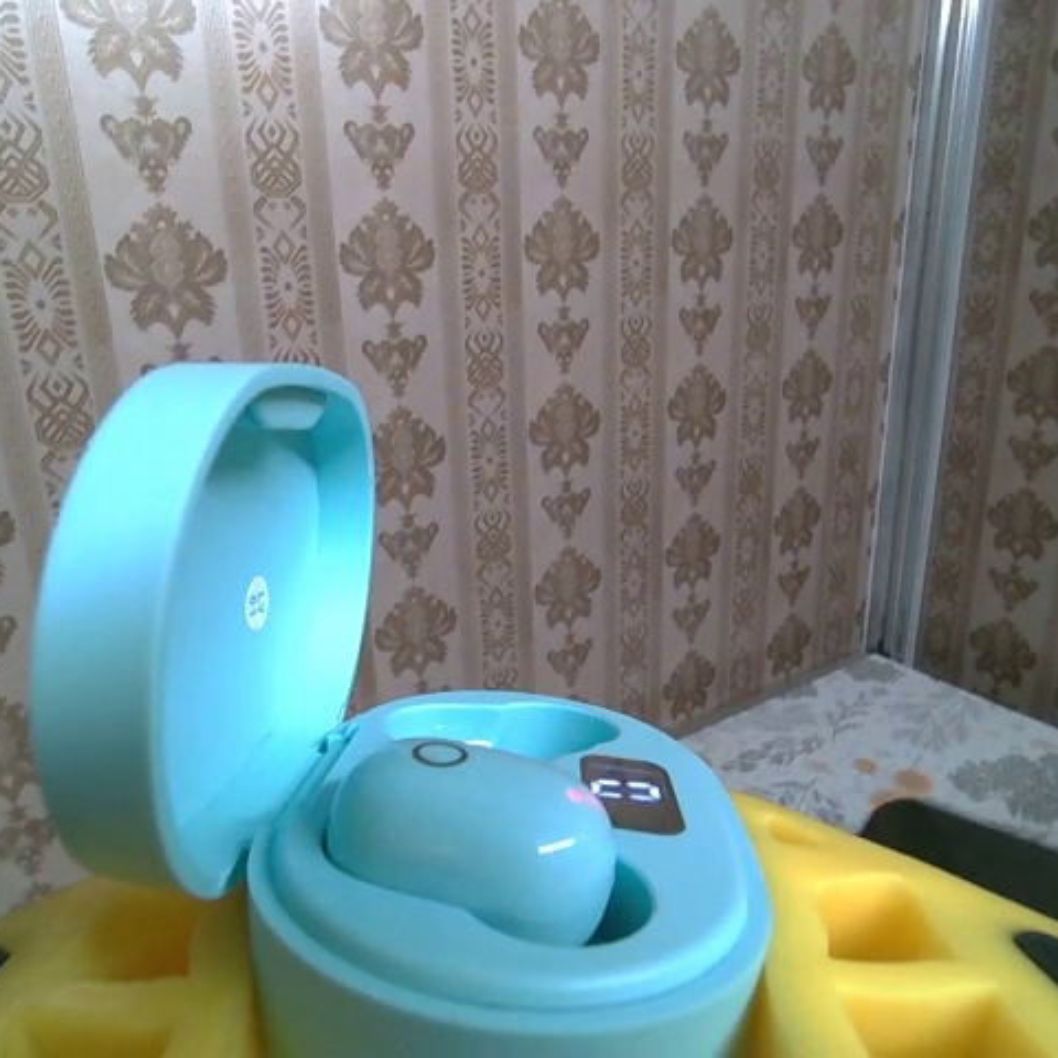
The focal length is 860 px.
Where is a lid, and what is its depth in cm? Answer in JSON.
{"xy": [197, 642], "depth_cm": 6.9}
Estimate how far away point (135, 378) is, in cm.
50.9
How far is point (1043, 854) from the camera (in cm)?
20.7
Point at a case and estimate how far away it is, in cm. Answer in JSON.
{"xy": [508, 948], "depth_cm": 5.1}
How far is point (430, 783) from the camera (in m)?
0.058
